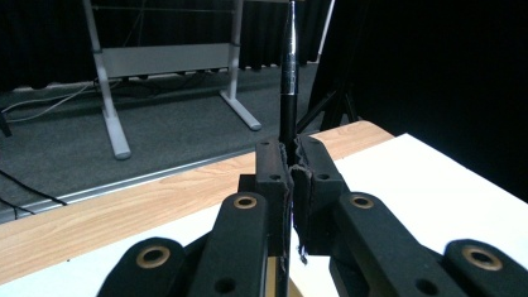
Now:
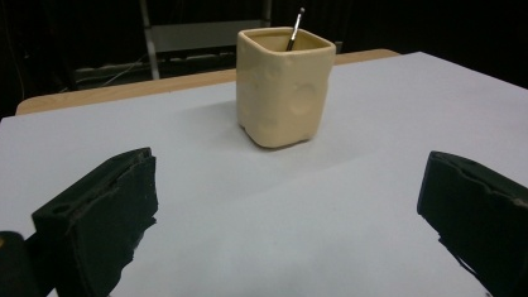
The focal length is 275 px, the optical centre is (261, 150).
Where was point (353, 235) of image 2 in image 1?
out of view
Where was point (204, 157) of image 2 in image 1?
out of view
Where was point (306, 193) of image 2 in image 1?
out of view
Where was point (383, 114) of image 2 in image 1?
hidden
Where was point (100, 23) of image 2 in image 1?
[43, 38]
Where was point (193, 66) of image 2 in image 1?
[155, 87]
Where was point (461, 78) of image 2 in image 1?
[460, 187]
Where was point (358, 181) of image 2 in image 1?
out of view
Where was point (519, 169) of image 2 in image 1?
out of view
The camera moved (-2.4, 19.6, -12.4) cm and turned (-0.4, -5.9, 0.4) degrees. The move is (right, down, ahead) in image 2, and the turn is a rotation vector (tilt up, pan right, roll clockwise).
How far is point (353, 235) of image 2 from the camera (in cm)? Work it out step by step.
Same point in image 1: out of view, so can't triangulate
Estimated depth ~ 22.9 cm
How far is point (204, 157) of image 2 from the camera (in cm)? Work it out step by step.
Same point in image 1: out of view, so can't triangulate
Estimated depth ~ 29.6 cm
